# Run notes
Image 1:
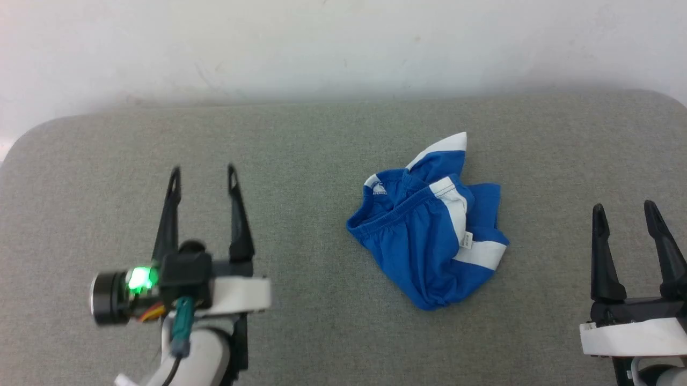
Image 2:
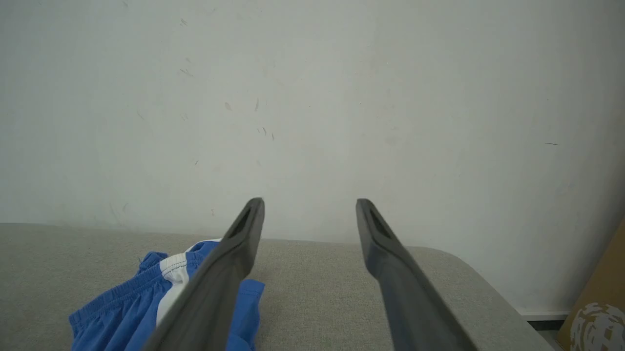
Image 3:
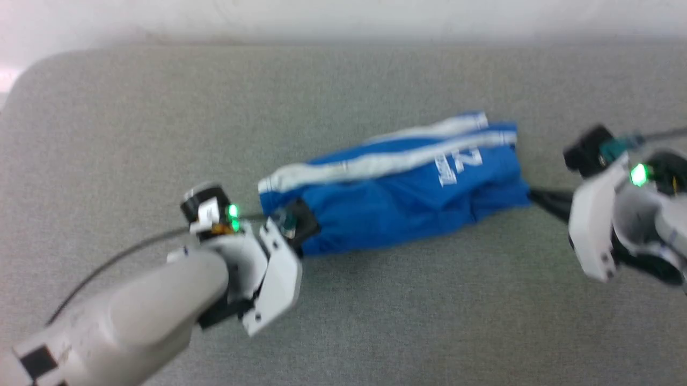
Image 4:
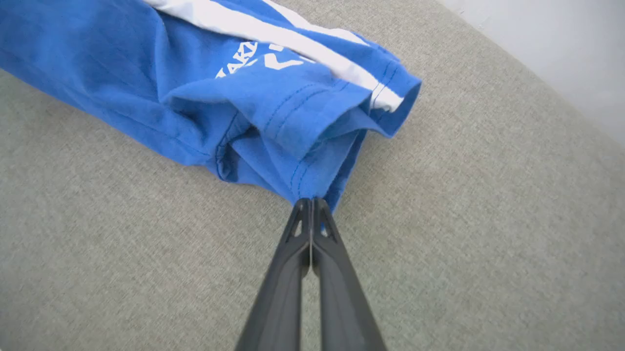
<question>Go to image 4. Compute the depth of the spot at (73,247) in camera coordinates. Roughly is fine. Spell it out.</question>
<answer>Six inches.</answer>
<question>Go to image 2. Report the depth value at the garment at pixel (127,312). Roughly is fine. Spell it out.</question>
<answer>Nine inches.</answer>
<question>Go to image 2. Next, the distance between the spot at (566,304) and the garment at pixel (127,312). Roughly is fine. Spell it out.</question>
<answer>Forty-three inches.</answer>
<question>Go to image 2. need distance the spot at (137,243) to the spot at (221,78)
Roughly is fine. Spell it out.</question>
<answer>Fourteen inches.</answer>
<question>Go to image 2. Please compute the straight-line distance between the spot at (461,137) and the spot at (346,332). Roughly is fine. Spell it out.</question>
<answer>Eighteen inches.</answer>
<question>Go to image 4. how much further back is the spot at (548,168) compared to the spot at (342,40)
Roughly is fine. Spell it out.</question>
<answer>Two inches.</answer>
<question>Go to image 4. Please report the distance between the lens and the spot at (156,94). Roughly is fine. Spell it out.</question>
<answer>Six inches.</answer>
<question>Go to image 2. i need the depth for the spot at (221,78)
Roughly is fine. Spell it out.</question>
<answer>Nineteen inches.</answer>
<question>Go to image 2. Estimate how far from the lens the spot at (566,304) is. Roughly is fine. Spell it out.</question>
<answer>Twenty-seven inches.</answer>
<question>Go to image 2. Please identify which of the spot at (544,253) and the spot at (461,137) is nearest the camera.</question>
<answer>The spot at (461,137).</answer>
